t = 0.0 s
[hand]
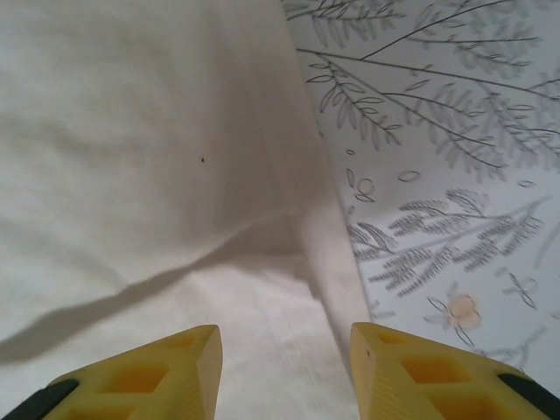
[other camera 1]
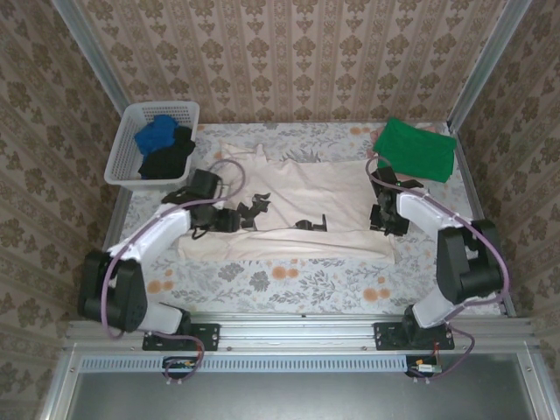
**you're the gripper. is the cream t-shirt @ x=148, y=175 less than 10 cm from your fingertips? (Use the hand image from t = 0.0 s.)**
Yes

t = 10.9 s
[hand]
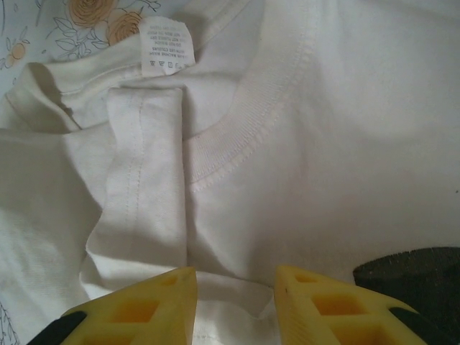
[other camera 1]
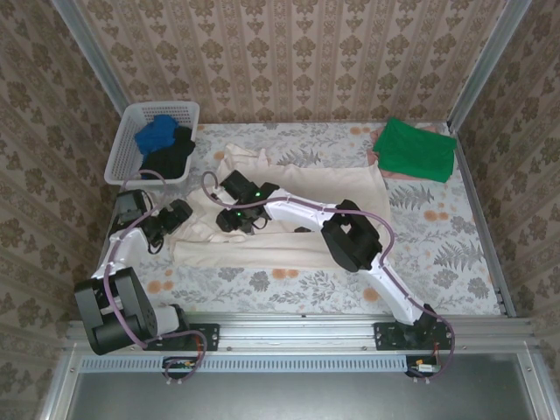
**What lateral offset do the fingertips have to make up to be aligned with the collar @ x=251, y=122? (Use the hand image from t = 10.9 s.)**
0.9 cm to the right or so.

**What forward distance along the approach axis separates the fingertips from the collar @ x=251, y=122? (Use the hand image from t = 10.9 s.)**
Approx. 6.1 cm.

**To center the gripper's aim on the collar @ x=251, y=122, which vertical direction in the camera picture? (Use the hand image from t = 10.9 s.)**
Up, as the camera sees it.

